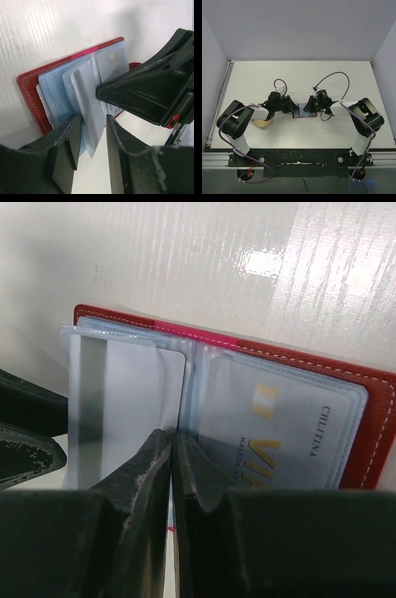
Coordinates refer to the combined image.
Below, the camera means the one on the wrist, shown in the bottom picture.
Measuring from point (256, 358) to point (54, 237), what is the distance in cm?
14.1

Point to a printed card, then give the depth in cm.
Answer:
(278, 424), 11.6 cm

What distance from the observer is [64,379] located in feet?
0.64

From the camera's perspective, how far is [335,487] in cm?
11.1

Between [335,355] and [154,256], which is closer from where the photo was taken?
[335,355]

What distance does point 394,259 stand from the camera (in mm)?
95

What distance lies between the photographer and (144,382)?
142 millimetres

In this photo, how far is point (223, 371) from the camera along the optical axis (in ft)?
0.41

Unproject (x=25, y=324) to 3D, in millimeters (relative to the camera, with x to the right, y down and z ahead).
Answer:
(-117, -51, 208)

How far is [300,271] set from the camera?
11.0 centimetres

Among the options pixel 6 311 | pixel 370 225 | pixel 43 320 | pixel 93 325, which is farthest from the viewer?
pixel 6 311

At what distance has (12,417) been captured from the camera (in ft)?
0.49

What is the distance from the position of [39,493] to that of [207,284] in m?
0.12

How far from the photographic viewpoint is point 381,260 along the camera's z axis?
0.10 metres

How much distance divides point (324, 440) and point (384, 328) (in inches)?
1.56

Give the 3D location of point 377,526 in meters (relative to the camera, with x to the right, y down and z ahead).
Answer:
(0.017, 0.012, 0.030)

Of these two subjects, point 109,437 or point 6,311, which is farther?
point 6,311

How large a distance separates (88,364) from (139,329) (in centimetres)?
3.0
